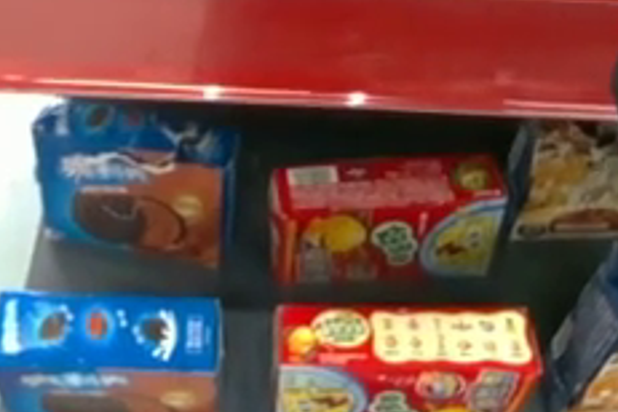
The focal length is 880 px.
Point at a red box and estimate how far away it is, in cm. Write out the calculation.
Location: (383, 365)
Edges: (275, 365), (538, 370)
Apparent span = √((538 − 275)² + (370 − 365)²) = 263 px
Physical span ≈ 14.6 cm
Depth = focal length × physical span / apparent span = 880 × 14.6 / 263 = 48.9 cm
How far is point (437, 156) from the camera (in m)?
0.582
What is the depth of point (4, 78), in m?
0.262
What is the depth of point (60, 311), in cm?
50.7
